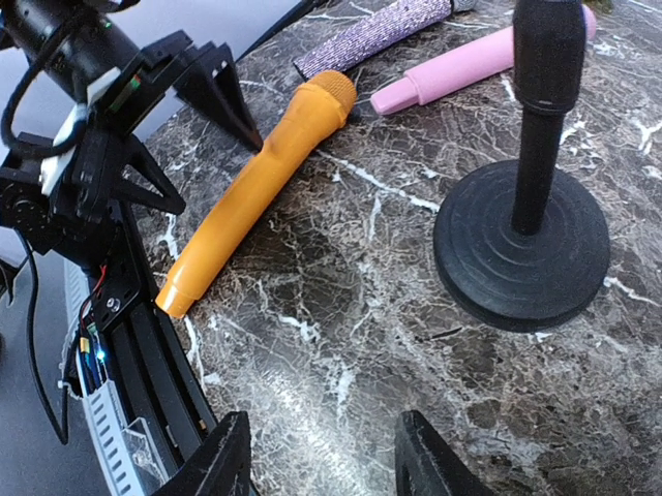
left or right for the purple glitter microphone

Right.

how far till the fingertips are even with the purple glitter microphone

0.309 metres.

State the up/down offset of the purple glitter microphone from the gripper's pointing line in the end effector's frame.

Up: 0.166 metres.

